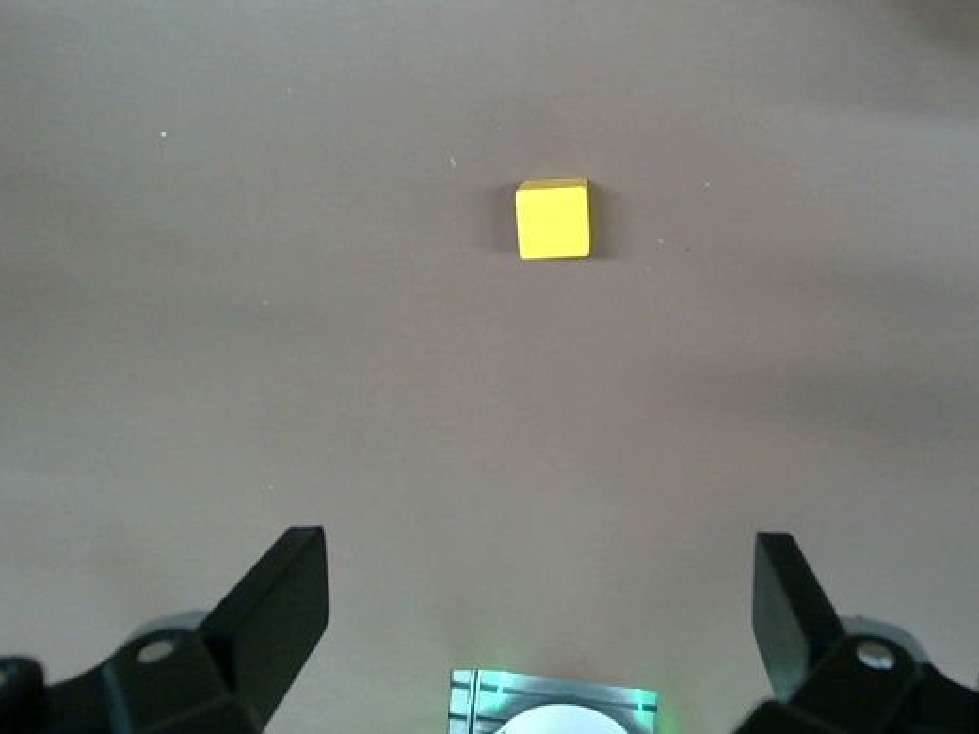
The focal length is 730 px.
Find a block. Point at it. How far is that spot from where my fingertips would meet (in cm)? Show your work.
Where the fingertips would meet: pixel (548, 550), depth ~ 16.4 cm
Block: pixel (550, 206), depth ~ 51.2 cm
Forward = object depth - fingertip depth = 51.2 - 16.4 = 34.8 cm
Right of the fingertips ~ -2.1 cm
Down from the fingertips ~ -11.5 cm
Total distance = sqrt(forward**2 + right**2 + down**2) = sqrt(34.8**2 + (-2.1)**2 + (-11.5)**2) = 36.7 cm
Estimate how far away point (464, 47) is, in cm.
52.4
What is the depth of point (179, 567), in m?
0.662
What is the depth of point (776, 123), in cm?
53.2
